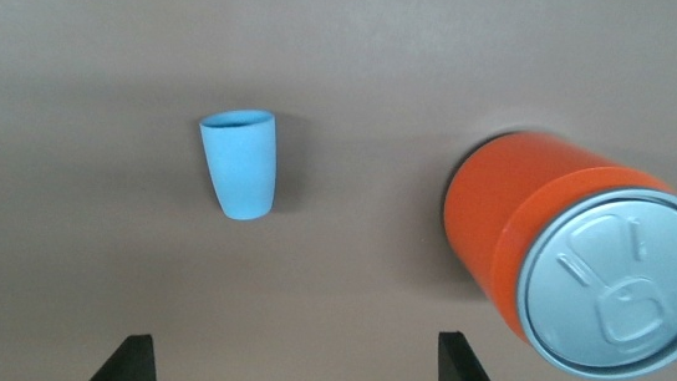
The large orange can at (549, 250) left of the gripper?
no
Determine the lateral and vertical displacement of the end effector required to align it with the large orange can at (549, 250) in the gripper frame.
right 7.1 inches and down 1.2 inches
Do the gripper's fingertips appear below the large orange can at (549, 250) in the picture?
yes
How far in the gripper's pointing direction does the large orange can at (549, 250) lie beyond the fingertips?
7.8 inches
